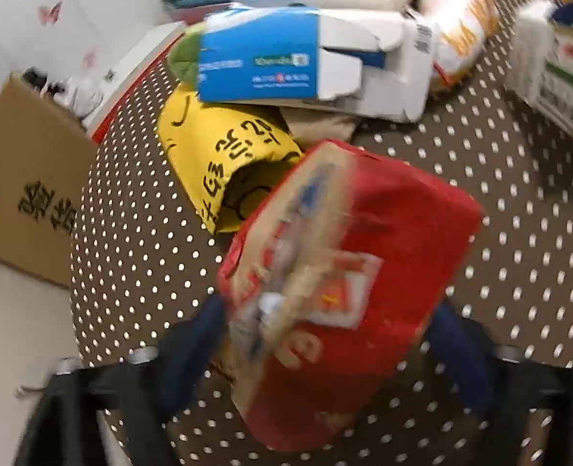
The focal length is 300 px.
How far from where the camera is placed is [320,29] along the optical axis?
0.093m

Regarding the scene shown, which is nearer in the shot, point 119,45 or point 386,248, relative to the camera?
point 386,248

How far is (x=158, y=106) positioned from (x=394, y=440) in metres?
0.289

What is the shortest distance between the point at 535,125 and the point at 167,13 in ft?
5.739

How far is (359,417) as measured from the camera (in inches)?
4.14

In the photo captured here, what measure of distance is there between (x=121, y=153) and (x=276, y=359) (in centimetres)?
23.0

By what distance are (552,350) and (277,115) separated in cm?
16.2

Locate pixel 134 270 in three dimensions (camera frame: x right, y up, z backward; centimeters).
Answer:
(-10.0, -2.5, -17.7)

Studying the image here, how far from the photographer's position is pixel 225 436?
120 mm

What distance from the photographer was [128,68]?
1.048 meters

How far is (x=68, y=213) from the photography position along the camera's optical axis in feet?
2.375

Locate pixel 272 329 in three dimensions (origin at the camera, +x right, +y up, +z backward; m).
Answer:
(-0.004, -0.026, -0.078)

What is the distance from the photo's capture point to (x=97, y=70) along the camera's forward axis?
3.608 ft

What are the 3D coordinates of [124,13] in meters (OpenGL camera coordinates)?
(-0.861, 1.056, -1.024)

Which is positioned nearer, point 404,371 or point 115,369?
point 115,369

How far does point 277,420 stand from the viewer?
3.40 inches

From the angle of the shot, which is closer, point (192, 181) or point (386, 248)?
point (386, 248)

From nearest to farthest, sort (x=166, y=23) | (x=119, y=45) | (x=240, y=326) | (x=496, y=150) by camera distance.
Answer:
(x=240, y=326) < (x=496, y=150) < (x=119, y=45) < (x=166, y=23)

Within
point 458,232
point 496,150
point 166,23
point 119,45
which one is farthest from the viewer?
point 166,23

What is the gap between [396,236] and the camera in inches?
2.70

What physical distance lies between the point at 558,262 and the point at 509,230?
0.102ft

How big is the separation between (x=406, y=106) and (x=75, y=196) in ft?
3.036

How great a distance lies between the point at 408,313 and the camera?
0.073m
